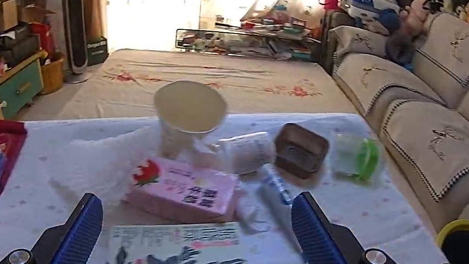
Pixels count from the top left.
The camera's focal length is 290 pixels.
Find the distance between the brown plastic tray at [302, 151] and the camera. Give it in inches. The camera is 14.9 in from the brown plastic tray at [302, 151].
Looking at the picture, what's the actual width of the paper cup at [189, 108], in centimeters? That'd be about 7.7 cm.
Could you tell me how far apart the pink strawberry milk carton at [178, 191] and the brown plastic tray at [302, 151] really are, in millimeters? Approximately 194 mm.
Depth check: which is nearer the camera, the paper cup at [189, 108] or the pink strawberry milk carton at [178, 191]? Should be the pink strawberry milk carton.
